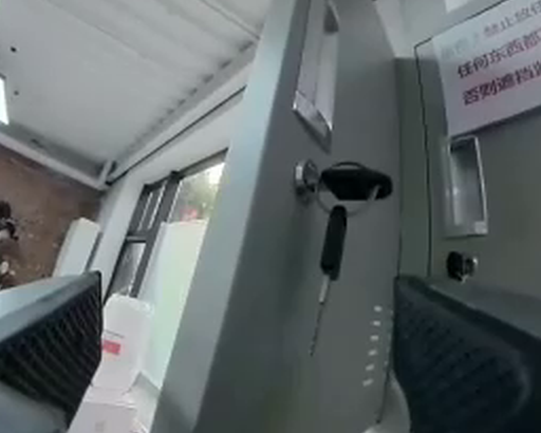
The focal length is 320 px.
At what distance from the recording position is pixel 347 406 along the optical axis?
204 mm

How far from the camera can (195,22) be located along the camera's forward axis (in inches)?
64.26

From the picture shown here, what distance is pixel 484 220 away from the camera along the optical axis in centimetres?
26.0

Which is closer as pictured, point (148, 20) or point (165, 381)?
point (165, 381)

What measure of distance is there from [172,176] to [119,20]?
1919mm

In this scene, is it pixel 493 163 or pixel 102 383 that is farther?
pixel 102 383

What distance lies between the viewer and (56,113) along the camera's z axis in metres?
3.207

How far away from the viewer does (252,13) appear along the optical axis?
1.526 m

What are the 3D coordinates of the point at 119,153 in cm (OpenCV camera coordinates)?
(-204.7, -78.9, 398.2)

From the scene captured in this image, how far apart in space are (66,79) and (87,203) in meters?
2.524

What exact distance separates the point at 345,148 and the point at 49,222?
5.184 meters

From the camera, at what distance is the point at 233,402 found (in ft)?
0.390

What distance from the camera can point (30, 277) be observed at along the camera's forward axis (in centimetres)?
398.3

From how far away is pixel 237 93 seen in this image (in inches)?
77.16

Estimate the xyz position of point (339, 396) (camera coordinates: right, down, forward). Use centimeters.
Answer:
(4.1, 10.8, 18.8)

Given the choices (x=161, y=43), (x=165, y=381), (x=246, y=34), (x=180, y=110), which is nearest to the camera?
(x=165, y=381)

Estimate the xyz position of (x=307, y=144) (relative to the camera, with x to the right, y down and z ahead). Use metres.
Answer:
(0.018, -0.033, 0.147)

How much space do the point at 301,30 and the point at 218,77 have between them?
210.1 cm

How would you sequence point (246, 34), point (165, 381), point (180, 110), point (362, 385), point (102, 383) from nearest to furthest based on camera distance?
point (165, 381) → point (362, 385) → point (102, 383) → point (246, 34) → point (180, 110)

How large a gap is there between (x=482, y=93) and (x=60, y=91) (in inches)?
141.00

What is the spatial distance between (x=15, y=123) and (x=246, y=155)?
5.406m

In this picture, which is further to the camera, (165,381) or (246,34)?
(246,34)

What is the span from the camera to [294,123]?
140 mm
